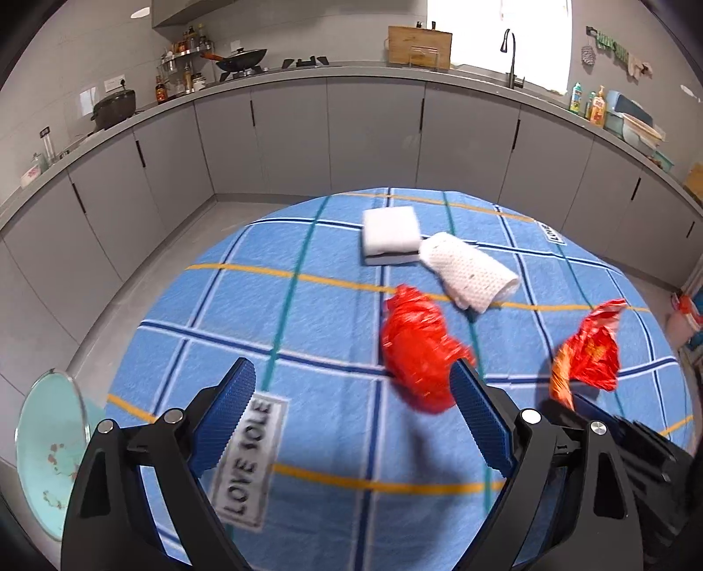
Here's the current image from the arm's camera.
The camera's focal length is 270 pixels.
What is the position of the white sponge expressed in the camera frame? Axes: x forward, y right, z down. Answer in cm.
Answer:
(24.4, 3.6, -4.9)
